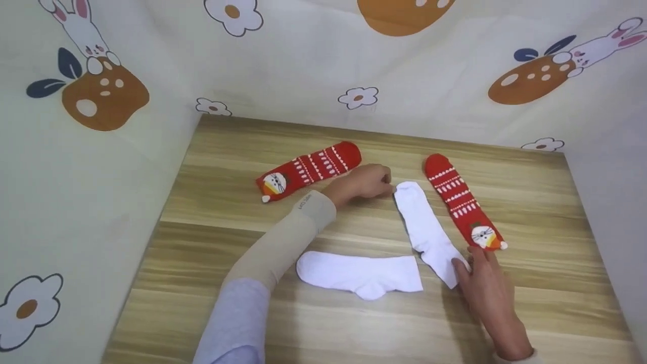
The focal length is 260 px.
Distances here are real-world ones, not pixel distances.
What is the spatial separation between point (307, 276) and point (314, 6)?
473mm

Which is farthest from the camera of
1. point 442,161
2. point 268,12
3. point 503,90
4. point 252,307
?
point 442,161

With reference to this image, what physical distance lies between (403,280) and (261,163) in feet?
1.394

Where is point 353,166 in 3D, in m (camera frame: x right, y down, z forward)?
(0.065, -0.035, 0.664)

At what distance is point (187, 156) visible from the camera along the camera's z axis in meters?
0.656

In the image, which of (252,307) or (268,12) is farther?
(268,12)

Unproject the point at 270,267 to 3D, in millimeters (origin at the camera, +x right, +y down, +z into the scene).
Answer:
(-88, 134, 406)

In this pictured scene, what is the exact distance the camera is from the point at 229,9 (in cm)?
40.0

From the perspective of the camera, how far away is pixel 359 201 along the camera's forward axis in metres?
0.621

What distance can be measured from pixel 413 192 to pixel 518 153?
1.100 feet

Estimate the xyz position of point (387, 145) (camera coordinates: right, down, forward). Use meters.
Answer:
(0.159, -0.092, 0.698)

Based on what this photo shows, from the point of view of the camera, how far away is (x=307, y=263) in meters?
0.545

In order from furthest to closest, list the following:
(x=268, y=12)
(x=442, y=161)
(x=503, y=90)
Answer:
(x=442, y=161) → (x=503, y=90) → (x=268, y=12)

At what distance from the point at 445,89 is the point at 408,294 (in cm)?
42.8

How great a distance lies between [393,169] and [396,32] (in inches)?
13.36

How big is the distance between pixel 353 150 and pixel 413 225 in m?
0.234

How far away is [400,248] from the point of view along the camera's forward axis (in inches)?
22.85

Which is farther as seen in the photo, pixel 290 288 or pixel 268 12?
pixel 290 288

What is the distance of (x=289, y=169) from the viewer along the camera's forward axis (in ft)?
2.129

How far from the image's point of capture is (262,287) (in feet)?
1.235

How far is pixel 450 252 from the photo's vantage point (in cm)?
57.4

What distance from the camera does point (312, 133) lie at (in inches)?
27.62

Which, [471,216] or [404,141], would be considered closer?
[471,216]
